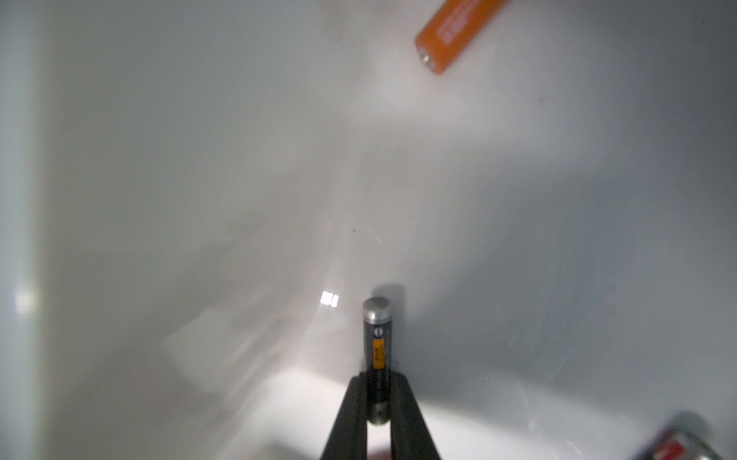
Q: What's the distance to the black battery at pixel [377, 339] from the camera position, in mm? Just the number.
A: 84
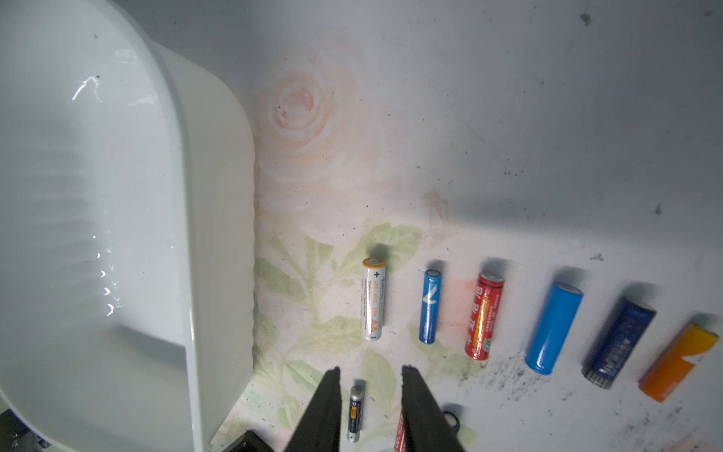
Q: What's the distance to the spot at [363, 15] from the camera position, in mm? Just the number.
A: 131
